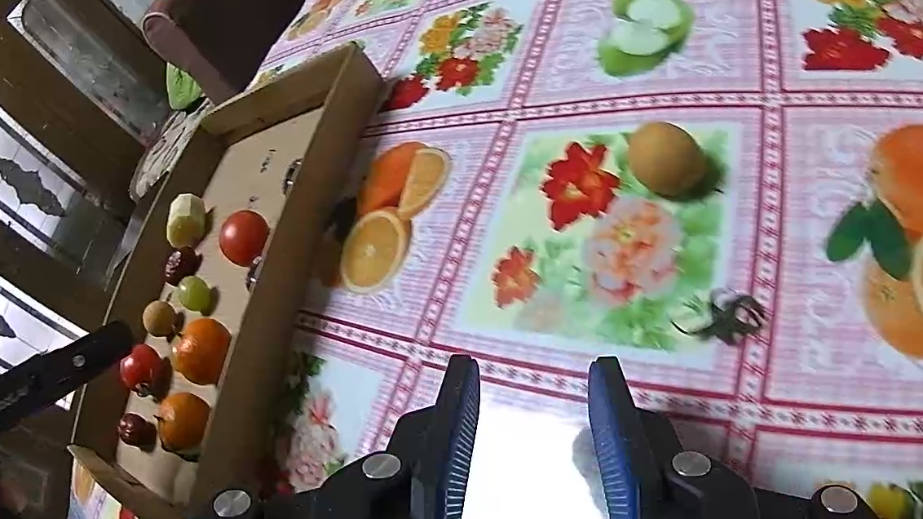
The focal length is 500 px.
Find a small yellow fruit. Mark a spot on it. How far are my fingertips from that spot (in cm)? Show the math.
Where the fingertips would meet: pixel (531, 379), depth ≈ 12.9 cm
Small yellow fruit: pixel (665, 156), depth ≈ 16.2 cm
Ahead = object depth − fingertip depth = 16.2 − 12.9 = 3.3 cm
Right of the fingertips ≈ 4.5 cm
Down from the fingertips ≈ -6.5 cm
Straight-line distance = √(ahead² + right² + down²) = √(3.3² + 4.5² + (-6.5)²) = 8.6 cm
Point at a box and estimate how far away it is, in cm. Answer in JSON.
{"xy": [235, 145], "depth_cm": 38.2}
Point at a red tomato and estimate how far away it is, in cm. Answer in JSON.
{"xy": [244, 233], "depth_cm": 24.7}
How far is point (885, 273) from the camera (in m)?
0.13
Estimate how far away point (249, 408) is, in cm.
19.2
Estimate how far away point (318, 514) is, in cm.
6.4
